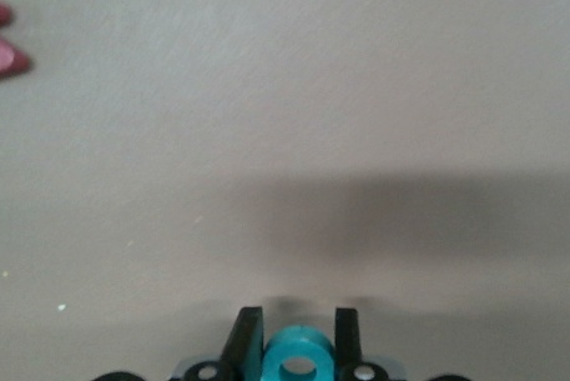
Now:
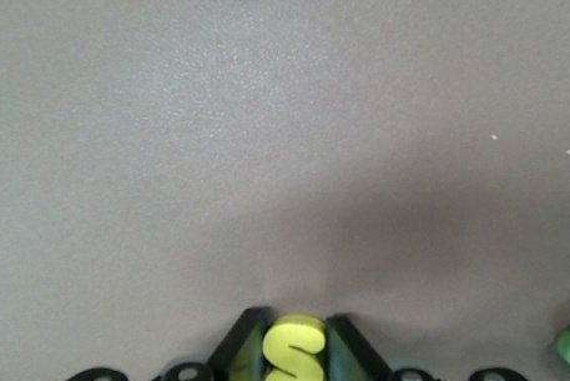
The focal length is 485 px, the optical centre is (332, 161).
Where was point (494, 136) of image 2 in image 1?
[5, 273]
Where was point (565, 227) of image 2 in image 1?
[40, 362]
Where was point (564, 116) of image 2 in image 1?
[64, 278]
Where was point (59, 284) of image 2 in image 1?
out of view
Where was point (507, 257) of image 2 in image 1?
out of view
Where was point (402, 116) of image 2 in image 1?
out of view
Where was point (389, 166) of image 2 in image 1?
out of view
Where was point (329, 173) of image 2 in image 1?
out of view
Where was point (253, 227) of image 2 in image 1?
out of view
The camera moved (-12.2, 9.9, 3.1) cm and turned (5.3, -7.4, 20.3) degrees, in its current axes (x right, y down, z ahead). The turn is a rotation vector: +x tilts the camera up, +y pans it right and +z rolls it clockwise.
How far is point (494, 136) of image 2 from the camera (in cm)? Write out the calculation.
In image 1: (5, 273)
Lens distortion: small
Corrected for the turn = (5, 273) rotated by (-5.3, 7.4, -20.3) degrees = (142, 405)
Parallax in x = 142 − 494 = -352 px
Pixels from centre = 142 − 332 = -190 px
Depth = (focal length × move right − pixels from centre × move ahead) / parallax = (485 × (-12.2) − (-190) × 3.1) / (-352) = (-5917 − (-589)) / (-352) = -5328 / (-352) = 15.1 cm
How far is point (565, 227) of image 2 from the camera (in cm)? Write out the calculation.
In image 1: (40, 362)
Lens distortion: small
Corrected for the turn = (40, 362) rotated by (-5.3, 7.4, -20.3) degrees = (199, 482)
Parallax in x = 199 − 565 = -366 px
Pixels from centre = 199 − 332 = -133 px
Depth = (focal length × move right − pixels from centre × move ahead) / parallax = (485 × (-12.2) − (-133) × 3.1) / (-366) = (-5917 − (-412.3)) / (-366) = -5504.7 / (-366) = 15.0 cm
